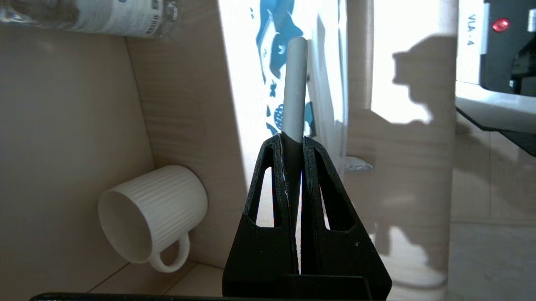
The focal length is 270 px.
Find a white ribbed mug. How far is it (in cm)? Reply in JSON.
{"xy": [153, 207], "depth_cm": 28.6}
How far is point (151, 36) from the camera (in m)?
0.30
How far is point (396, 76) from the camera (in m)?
0.23
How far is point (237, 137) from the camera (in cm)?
31.2
